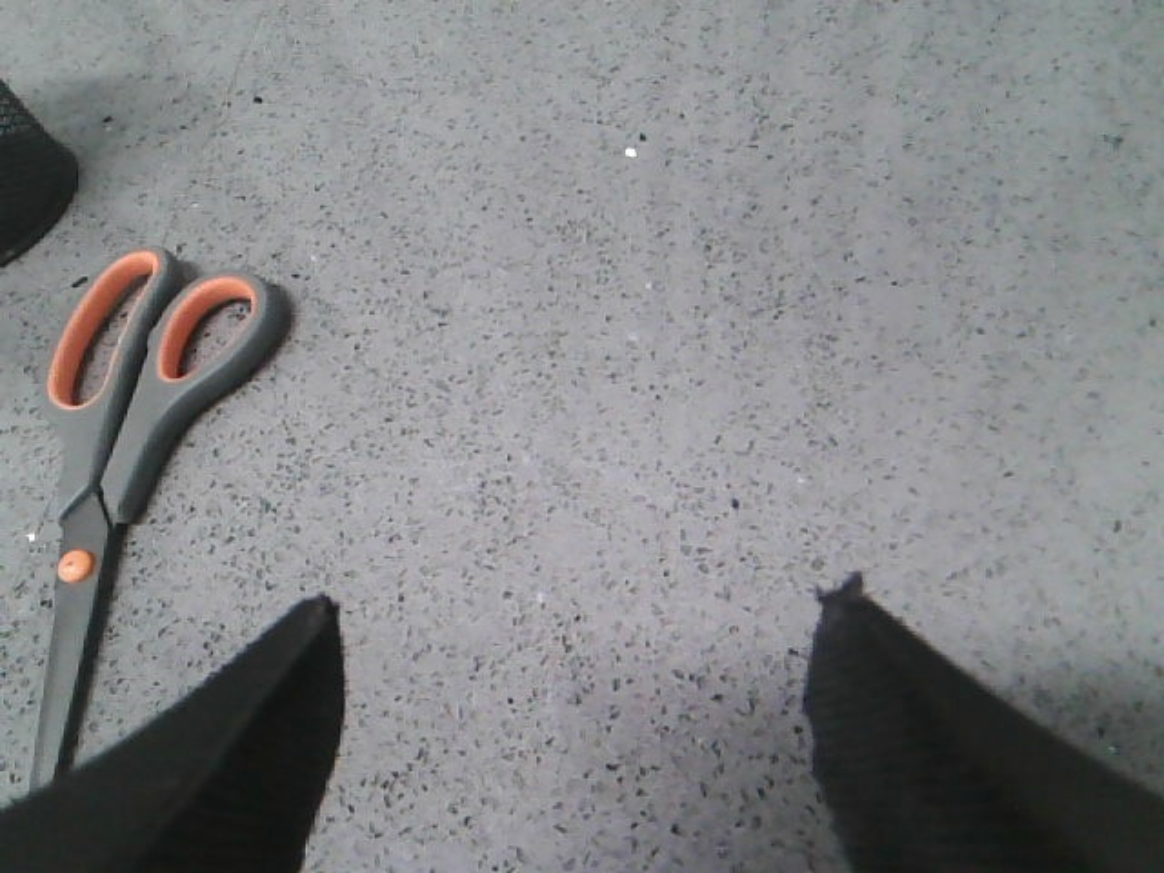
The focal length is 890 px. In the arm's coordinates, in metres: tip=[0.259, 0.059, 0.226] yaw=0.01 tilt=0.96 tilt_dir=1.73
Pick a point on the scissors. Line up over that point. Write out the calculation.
Scissors: pixel (119, 435)
Spot straight below the gripper: (704, 813)
Offset right in the picture ≈ -0.172 m
Offset up in the picture ≈ 0.122 m
Picture right, in the arm's axes = (cos(yaw), sin(yaw)) = (cos(0.01), sin(0.01)) = (1.000, 0.010)
Picture up, in the arm's axes = (-sin(yaw), cos(yaw)) = (-0.010, 1.000)
Move = offset right × picture right + offset up × picture up = -0.172 × (1.000, 0.010) + 0.122 × (-0.010, 1.000) = (-0.173, 0.120) m
New position = tip + move = (0.259, 0.059) + (-0.173, 0.120) = (0.086, 0.179) m
Length of the move = √((-0.173)² + 0.120²) = 0.211 m
Lined up already (within 0.02 m)? 0.211 ≥ 0.02, so no
